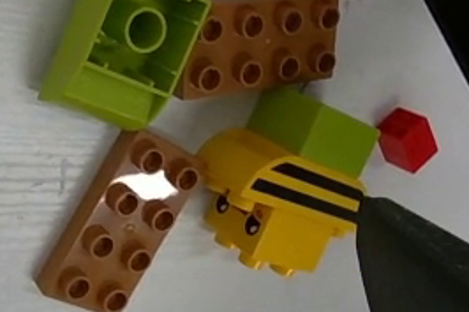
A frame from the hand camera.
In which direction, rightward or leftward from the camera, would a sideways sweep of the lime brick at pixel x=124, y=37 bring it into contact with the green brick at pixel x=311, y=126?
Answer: Rightward.
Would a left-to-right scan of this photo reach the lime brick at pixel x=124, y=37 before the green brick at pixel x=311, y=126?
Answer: Yes.
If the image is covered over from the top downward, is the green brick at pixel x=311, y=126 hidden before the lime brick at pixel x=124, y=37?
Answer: No.
